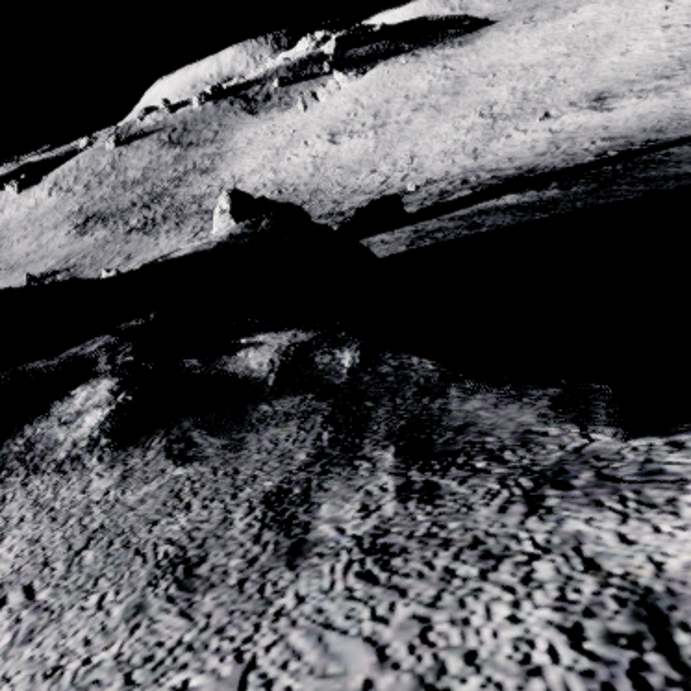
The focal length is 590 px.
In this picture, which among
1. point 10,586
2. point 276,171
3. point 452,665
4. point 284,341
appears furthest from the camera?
point 276,171

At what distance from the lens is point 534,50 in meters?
58.0

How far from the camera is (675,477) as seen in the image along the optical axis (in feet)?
5.73

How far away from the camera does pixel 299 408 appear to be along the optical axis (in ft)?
9.71

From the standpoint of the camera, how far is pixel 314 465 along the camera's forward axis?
7.57 ft

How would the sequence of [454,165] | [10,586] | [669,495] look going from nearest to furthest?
1. [669,495]
2. [10,586]
3. [454,165]

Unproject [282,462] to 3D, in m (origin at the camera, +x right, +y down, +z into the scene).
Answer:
(-0.27, 0.49, 2.40)

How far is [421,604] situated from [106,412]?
2.31m

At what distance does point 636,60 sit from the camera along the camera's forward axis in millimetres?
44061

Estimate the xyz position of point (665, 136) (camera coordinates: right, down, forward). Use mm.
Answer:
(10840, -7119, 23647)

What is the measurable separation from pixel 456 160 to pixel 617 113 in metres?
9.49

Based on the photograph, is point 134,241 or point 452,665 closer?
point 452,665

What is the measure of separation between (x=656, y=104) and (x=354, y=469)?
34.9 meters

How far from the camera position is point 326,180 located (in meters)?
52.1

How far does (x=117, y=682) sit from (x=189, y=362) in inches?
99.0

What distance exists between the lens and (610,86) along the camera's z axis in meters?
41.7

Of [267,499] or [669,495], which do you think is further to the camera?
[267,499]

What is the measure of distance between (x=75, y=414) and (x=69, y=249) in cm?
6775

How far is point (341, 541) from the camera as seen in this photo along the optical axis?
1769 mm

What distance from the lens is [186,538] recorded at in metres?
1.96

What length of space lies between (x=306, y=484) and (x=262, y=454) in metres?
0.40

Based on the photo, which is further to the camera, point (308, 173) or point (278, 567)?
point (308, 173)

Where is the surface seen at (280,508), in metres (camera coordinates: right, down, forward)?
(-0.24, 0.58, 2.05)
